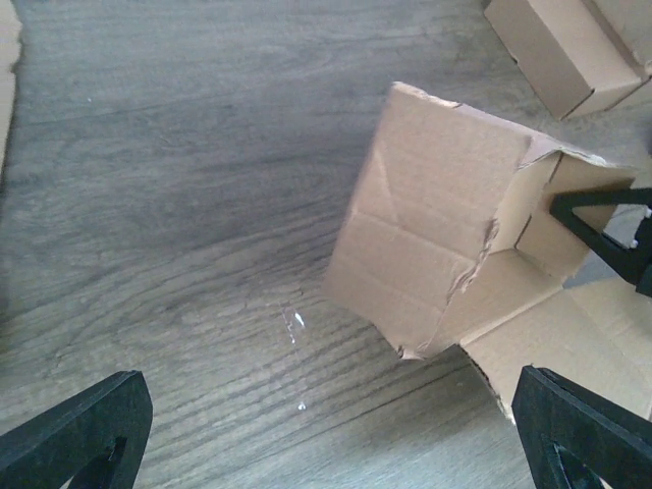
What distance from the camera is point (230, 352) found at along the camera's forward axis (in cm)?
28.8

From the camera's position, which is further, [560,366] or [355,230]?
[560,366]

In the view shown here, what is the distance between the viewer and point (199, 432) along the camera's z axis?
10.39 inches

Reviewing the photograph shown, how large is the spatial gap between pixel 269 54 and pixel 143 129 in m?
0.152

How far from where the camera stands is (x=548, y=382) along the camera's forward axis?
0.081 m

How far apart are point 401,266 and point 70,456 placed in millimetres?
117

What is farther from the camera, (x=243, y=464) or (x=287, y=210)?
(x=287, y=210)

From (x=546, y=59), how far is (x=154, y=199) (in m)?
0.468

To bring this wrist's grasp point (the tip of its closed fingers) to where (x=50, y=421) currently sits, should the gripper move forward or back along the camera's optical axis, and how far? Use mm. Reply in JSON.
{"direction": "back", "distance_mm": 29}

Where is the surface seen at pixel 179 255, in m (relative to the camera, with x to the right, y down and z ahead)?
(-0.114, 0.005, 0.303)

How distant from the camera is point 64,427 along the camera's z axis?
0.216 ft

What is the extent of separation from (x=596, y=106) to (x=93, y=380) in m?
0.597

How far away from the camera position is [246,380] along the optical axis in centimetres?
28.4

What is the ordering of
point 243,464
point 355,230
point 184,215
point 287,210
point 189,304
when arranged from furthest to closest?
point 287,210, point 184,215, point 189,304, point 243,464, point 355,230

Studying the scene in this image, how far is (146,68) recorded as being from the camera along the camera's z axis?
1.165 feet

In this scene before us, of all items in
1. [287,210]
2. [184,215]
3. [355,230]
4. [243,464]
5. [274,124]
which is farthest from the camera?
[274,124]

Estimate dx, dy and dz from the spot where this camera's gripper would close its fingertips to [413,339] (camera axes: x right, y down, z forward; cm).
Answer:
(3.3, 0.2, 6.5)

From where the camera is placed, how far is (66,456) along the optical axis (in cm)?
6.7

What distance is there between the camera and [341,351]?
0.310 m

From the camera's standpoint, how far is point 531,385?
0.287 feet

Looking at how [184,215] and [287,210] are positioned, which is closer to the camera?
[184,215]

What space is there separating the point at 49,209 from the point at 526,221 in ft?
1.187

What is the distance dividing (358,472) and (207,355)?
13.6 cm

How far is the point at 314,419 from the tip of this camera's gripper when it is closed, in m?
0.211

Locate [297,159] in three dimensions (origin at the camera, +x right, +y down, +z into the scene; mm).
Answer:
(-29, -81, 364)

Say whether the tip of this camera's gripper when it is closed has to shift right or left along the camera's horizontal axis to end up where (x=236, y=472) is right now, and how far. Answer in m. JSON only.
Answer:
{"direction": "left", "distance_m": 0.062}

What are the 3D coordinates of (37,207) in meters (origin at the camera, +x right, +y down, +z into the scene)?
(-0.213, -0.030, 0.287)
